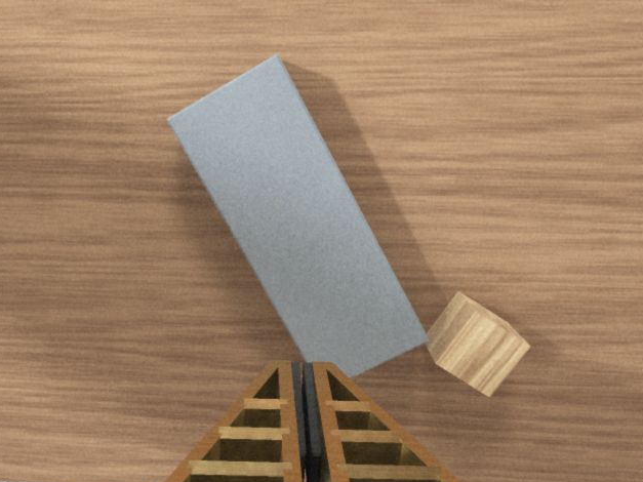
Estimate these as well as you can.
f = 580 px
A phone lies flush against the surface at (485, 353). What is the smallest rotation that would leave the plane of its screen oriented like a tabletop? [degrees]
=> 0 deg.
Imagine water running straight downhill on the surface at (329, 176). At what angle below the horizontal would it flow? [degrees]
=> 0 deg.
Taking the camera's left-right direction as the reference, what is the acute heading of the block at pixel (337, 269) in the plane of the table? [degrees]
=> 62 deg.
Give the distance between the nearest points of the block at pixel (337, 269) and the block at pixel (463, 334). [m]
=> 0.007 meters.
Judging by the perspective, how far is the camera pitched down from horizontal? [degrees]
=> 78 deg.
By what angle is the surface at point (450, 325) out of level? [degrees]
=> 90 deg.
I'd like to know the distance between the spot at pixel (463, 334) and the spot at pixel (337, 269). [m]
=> 0.057 meters.
